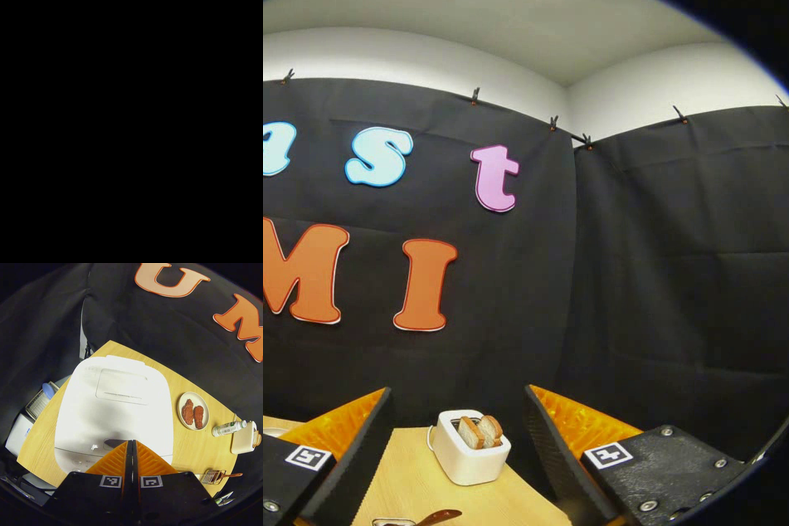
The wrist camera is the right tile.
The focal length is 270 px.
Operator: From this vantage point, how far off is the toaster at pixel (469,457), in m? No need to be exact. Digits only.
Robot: 0.40
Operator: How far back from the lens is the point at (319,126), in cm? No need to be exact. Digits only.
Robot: 54
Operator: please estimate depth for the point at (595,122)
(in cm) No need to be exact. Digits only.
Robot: 188
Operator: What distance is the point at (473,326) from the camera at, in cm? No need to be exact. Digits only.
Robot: 87
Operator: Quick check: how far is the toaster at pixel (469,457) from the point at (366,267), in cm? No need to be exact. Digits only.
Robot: 62
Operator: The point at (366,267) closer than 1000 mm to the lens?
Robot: Yes.
